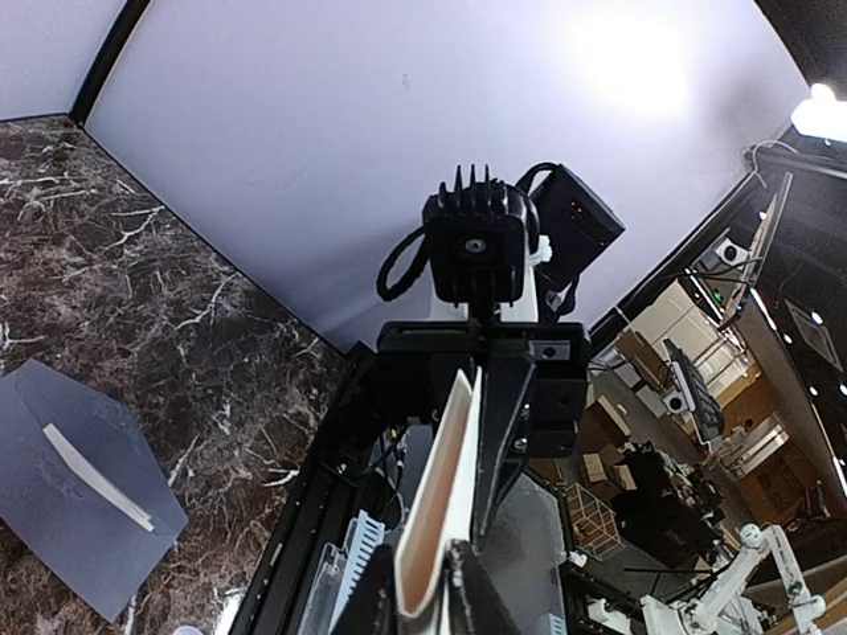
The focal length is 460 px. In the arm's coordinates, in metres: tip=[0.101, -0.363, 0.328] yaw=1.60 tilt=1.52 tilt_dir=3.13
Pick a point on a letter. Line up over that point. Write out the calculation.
Letter: pixel (444, 503)
Spot straight below the gripper: below the image
Error right in the image ≈ -0.003 m
Error up in the image ≈ 0.010 m
Image right, in the arm's axes = (cos(yaw), sin(yaw)) = (cos(1.60), sin(1.60)) = (-0.029, 1.000)
Image up, in the arm's axes = (-sin(yaw), cos(yaw)) = (-1.000, -0.029)
Move = error right × image right + error up × image up = -0.003 × (-0.029, 1.000) + 0.010 × (-1.000, -0.029) = (-0.010, -0.003) m
New position = tip + move = (0.101, -0.363) + (-0.010, -0.003) = (0.091, -0.366) m
Distance to move = √((-0.010)² + (-0.003)²) = 0.010 m
Already lined up (within 0.02 m)? 0.010 < 0.02, so yes
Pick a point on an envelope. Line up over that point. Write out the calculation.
Envelope: pixel (60, 509)
Spot straight below the gripper: below the image
Error right in the image ≈ -0.110 m
Error up in the image ≈ 0.108 m
Image right, in the arm's axes = (cos(yaw), sin(yaw)) = (cos(1.60), sin(1.60)) = (-0.029, 1.000)
Image up, in the arm's axes = (-sin(yaw), cos(yaw)) = (-1.000, -0.029)
Move = error right × image right + error up × image up = -0.110 × (-0.029, 1.000) + 0.108 × (-1.000, -0.029) = (-0.105, -0.113) m
New position = tip + move = (0.101, -0.363) + (-0.105, -0.113) = (-0.004, -0.476) m
Distance to move = √((-0.105)² + (-0.113)²) = 0.154 m
Already lined up (within 0.02 m)? 0.154 ≥ 0.02, so no
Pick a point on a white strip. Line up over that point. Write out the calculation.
White strip: pixel (95, 478)
Spot straight below the gripper: below the image
Error right in the image ≈ -0.099 m
Error up in the image ≈ 0.155 m
Image right, in the arm's axes = (cos(yaw), sin(yaw)) = (cos(1.60), sin(1.60)) = (-0.029, 1.000)
Image up, in the arm's axes = (-sin(yaw), cos(yaw)) = (-1.000, -0.029)
Move = error right × image right + error up × image up = -0.099 × (-0.029, 1.000) + 0.155 × (-1.000, -0.029) = (-0.152, -0.103) m
New position = tip + move = (0.101, -0.363) + (-0.152, -0.103) = (-0.051, -0.466) m
Distance to move = √((-0.152)² + (-0.103)²) = 0.184 m
Already lined up (within 0.02 m)? 0.184 ≥ 0.02, so no
